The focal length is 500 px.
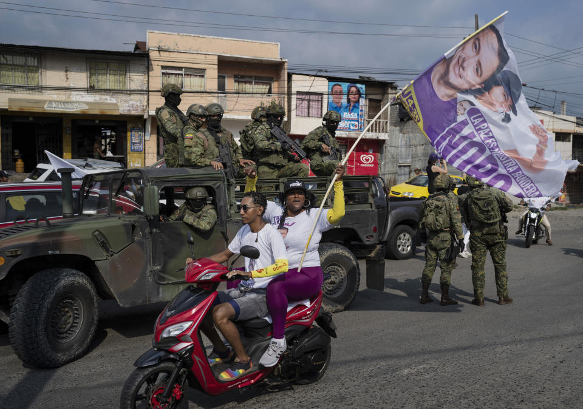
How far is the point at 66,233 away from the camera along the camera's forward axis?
17.0 ft

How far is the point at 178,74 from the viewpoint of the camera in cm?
2819

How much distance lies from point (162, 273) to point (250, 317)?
198 cm

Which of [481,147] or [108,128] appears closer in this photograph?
[481,147]

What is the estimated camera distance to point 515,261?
11.6 m

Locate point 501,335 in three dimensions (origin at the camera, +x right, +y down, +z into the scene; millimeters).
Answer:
(2518, 1573, 5996)

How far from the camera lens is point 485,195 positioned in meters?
7.69

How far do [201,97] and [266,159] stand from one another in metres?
21.5

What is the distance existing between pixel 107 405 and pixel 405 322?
3.95 meters

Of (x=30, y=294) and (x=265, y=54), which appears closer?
(x=30, y=294)

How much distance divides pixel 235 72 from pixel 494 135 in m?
26.4

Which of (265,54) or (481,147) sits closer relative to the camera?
(481,147)

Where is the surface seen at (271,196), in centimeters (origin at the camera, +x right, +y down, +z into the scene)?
(-28, -11, 701)

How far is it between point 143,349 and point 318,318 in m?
2.20

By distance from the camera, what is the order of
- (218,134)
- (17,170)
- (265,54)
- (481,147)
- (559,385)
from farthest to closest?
(265,54)
(17,170)
(218,134)
(481,147)
(559,385)

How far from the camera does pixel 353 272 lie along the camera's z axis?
281 inches

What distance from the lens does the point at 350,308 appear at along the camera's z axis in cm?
737

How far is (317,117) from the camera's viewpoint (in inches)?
1277

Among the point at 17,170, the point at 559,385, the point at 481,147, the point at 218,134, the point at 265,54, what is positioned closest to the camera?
the point at 559,385

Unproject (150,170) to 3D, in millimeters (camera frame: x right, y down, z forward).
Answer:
(-1685, -411, 6008)

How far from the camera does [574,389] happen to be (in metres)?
4.36

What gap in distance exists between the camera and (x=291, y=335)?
4348 mm

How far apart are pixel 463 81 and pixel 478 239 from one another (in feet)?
9.87
